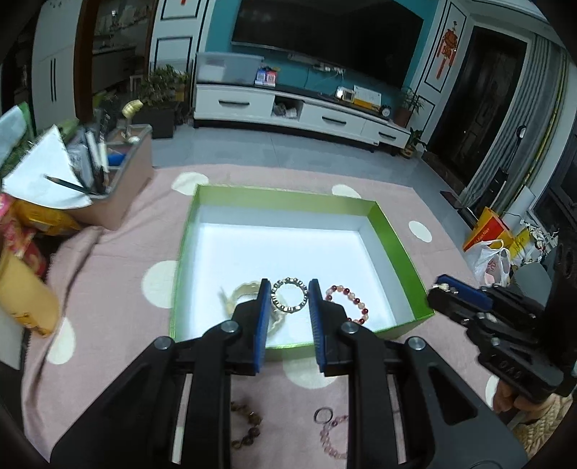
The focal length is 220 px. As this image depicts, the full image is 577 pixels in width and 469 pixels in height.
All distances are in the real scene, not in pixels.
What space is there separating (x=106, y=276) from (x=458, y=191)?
288.2 centimetres

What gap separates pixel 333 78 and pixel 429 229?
184.4cm

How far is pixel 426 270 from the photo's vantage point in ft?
1.20

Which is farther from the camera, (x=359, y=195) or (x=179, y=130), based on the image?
(x=179, y=130)

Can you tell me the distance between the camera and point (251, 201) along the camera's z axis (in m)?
0.30

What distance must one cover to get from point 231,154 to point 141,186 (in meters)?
1.12

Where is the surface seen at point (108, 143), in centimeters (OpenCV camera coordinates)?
(-31.1, -14.7, 26.7)

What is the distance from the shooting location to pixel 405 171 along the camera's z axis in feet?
6.43

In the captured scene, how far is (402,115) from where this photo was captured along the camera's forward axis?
6.278 ft

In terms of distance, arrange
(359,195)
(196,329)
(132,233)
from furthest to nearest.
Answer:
1. (359,195)
2. (132,233)
3. (196,329)

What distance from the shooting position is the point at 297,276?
0.966ft

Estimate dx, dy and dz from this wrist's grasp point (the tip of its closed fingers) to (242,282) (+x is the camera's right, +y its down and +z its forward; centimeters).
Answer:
(-5.7, 3.3, 13.8)

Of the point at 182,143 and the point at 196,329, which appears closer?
the point at 196,329

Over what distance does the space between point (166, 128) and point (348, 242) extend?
1.55 meters

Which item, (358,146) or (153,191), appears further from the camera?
(358,146)

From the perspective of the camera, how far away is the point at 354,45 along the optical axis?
1405 millimetres

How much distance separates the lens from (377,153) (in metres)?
2.06

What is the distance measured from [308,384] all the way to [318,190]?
36.1 cm

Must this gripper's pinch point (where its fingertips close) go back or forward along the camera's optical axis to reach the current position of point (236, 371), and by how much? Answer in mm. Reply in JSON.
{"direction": "back", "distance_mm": 65}

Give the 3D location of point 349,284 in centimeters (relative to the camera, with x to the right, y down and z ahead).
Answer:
(8.8, 8.1, 30.3)

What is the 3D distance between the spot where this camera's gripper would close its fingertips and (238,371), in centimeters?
6.9

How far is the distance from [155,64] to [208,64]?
58.9cm

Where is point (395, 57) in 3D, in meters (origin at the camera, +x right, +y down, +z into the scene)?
(1.042, -1.668, 1.481)

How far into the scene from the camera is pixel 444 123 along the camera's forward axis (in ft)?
6.79

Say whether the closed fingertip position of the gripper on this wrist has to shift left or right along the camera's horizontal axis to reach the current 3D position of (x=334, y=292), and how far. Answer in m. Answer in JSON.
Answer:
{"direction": "right", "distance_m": 0.063}

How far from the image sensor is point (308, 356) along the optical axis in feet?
0.70

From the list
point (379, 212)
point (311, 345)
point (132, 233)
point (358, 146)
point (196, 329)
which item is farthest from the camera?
point (358, 146)
